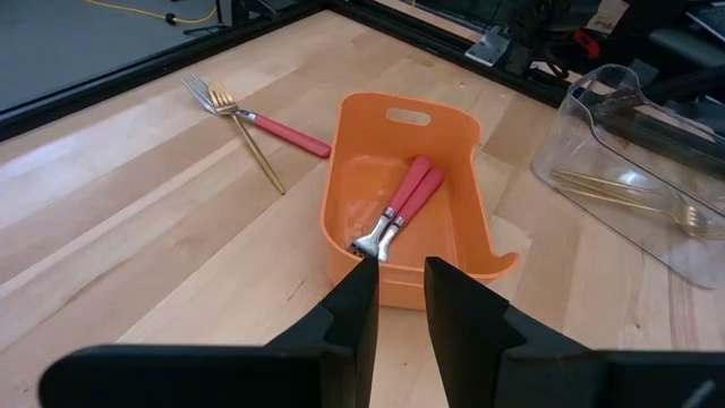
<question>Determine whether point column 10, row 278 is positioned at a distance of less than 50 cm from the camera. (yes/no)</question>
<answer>yes</answer>
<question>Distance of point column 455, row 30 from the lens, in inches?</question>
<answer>Maybe 27.9 in.</answer>
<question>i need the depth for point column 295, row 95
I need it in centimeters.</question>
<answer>Point column 295, row 95 sits about 48.4 cm away.</answer>
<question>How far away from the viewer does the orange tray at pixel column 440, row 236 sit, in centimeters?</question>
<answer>Somewhere near 36.1 cm.</answer>
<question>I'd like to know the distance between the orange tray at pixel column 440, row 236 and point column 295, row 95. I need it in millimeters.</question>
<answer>Estimated: 272 mm.</answer>
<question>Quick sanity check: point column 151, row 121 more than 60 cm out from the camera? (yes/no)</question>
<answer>no</answer>
